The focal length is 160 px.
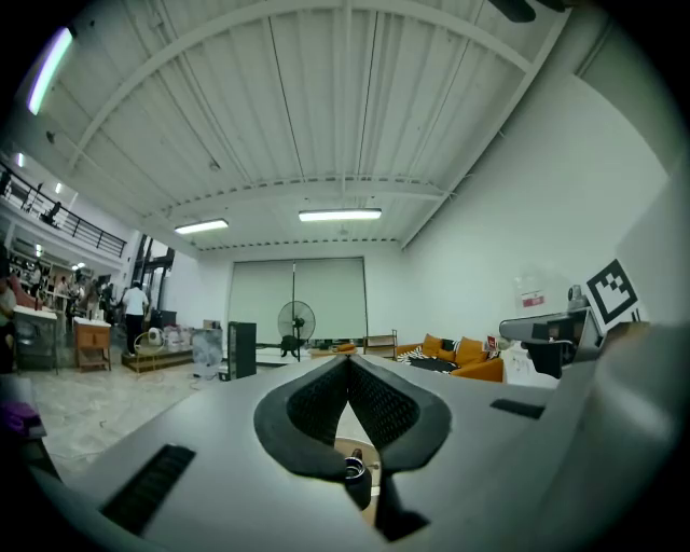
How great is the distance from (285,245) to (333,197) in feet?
6.452

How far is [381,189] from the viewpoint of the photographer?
1.952m

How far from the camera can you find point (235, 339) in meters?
1.693

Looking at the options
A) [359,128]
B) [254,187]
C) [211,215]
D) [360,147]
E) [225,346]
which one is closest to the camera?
[359,128]

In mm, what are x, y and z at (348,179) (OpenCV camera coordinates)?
(38, -1248, 1956)

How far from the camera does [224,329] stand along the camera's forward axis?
3164mm

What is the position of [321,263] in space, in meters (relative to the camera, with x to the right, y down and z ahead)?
(-0.576, -0.255, 3.844)

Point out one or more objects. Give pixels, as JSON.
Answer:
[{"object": "teapot", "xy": [354, 470]}]

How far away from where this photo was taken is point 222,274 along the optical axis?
348.1 cm

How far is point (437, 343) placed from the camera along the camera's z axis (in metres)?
2.193

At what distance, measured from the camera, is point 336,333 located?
349.2 centimetres

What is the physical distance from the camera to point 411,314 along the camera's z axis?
11.326 feet

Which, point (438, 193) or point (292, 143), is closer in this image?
point (292, 143)

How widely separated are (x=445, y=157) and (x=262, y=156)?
2149 millimetres

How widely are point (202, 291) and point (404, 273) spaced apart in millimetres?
5094

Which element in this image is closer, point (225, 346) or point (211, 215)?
point (211, 215)

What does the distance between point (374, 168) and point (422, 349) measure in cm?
285.1

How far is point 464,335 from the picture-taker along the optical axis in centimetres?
183.1
